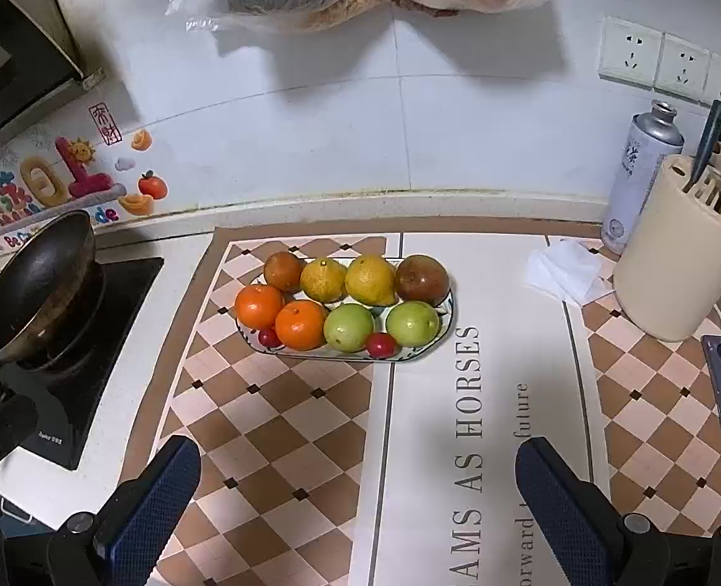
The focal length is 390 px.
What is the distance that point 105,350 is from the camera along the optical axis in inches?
20.70

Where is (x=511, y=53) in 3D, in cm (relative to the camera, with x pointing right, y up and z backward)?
(18.5, 30.2, -39.2)

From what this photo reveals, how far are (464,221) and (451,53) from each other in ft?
0.871

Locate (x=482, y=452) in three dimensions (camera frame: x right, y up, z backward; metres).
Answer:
(0.127, -0.162, -0.365)

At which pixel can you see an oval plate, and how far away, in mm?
[437,334], 429 mm

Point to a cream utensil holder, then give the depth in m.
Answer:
(682, 266), 0.329 m

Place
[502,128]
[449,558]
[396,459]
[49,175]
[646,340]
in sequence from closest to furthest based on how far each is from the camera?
1. [449,558]
2. [396,459]
3. [646,340]
4. [502,128]
5. [49,175]

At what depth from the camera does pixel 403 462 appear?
37.2cm

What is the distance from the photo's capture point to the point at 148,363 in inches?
19.77

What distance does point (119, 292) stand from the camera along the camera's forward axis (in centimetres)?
61.1

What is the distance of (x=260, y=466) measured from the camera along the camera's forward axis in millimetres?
388

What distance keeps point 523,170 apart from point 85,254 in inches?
26.15

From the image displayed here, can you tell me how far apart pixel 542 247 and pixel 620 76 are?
28.8 centimetres

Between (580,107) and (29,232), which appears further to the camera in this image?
(29,232)

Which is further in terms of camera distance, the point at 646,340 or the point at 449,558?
the point at 646,340

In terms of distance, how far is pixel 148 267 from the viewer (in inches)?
25.25

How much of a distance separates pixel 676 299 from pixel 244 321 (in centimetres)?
53.5

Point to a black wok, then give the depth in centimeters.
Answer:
(38, 285), 56.2 centimeters

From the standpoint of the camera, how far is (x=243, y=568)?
0.313 meters

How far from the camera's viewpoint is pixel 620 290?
0.443 meters
